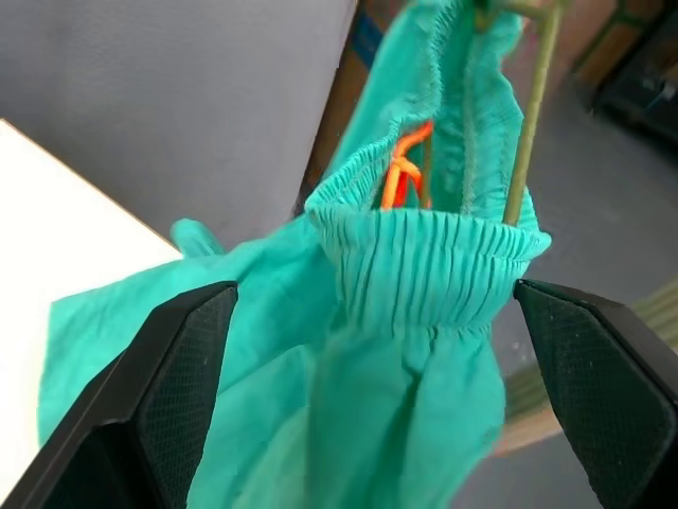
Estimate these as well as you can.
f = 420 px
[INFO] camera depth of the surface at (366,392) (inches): 4.1
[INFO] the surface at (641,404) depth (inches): 2.5
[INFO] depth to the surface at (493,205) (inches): 5.5
